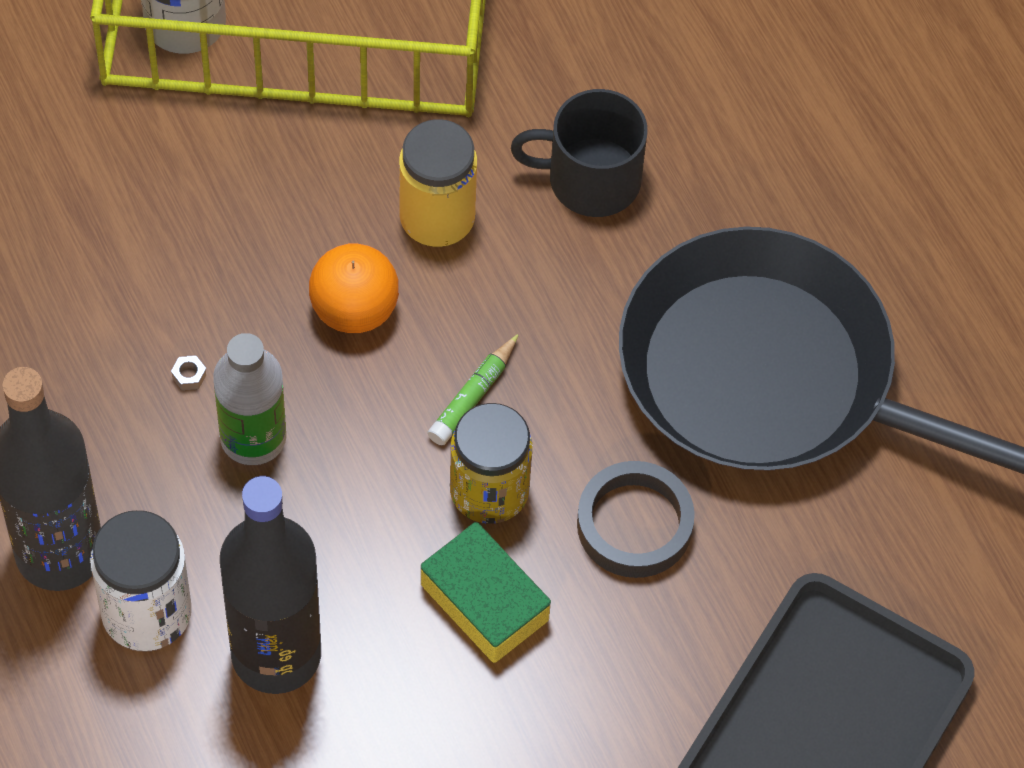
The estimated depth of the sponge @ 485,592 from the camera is 8.9 feet.
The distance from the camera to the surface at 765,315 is 9.5 feet.
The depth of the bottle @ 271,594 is 8.3 feet.
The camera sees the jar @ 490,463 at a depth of 8.8 feet.
